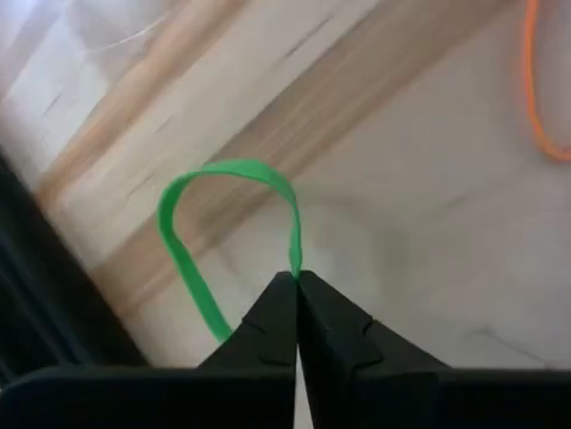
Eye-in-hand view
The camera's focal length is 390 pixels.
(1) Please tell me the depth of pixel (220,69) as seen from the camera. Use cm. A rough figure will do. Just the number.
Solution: 12
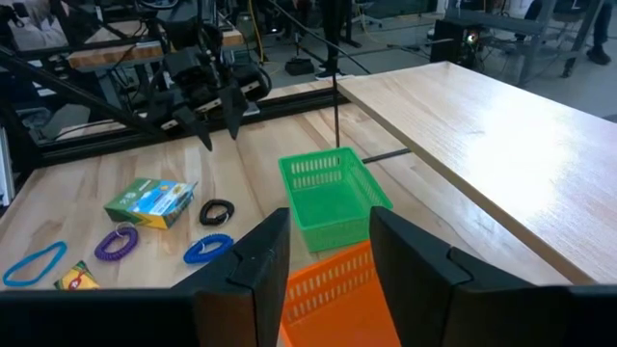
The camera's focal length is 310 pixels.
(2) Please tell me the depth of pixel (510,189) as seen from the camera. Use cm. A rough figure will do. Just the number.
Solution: 23
